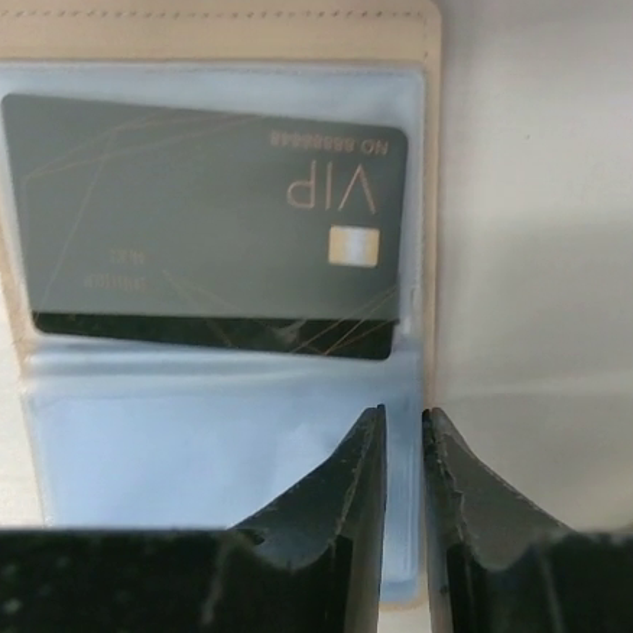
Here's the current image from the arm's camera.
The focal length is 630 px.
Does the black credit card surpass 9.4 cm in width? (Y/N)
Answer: N
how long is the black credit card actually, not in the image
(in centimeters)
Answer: 8.8 cm
